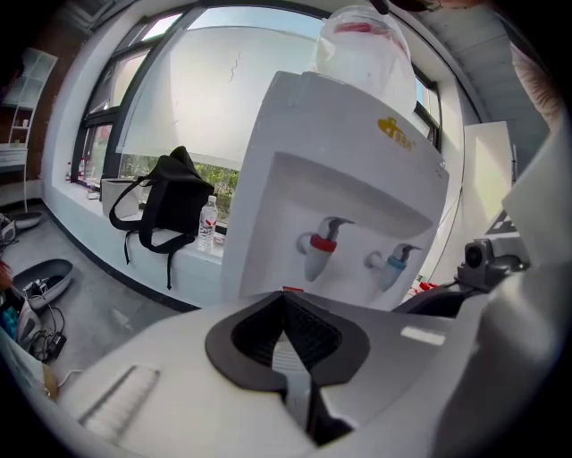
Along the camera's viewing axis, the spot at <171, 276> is 506 millimetres out.
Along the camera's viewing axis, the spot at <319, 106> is 104 millimetres out.
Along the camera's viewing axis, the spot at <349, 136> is 112 millimetres out.
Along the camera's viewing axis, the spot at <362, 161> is 119 millimetres out.
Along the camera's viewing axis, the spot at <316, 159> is 118 millimetres out.
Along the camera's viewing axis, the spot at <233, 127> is 681 millimetres out.
